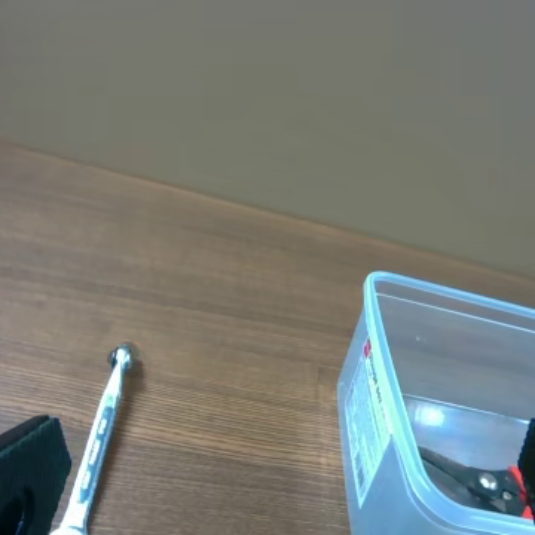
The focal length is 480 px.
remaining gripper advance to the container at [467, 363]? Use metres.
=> About 0.232m.
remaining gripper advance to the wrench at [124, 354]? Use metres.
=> About 0.185m.
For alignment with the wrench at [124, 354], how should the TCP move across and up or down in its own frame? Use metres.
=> Left: 0.113m; down: 0.115m.
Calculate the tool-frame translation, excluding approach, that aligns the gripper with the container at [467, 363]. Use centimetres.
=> Right: 13.0cm; down: 15.7cm.
